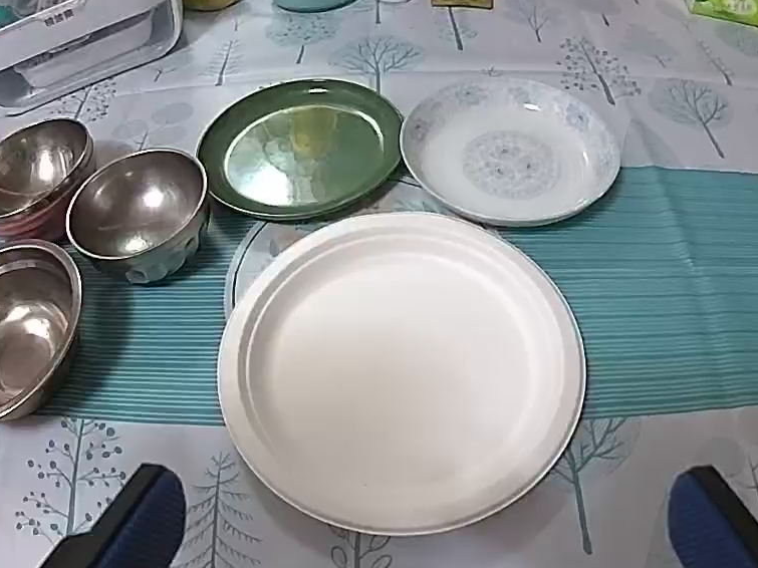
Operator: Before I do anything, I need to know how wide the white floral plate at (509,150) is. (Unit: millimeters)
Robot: Around 178 mm, I'd say.
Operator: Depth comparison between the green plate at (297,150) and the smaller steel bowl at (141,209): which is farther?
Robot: I think the green plate.
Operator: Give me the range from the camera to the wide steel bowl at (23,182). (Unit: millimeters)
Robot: 435 mm or so.
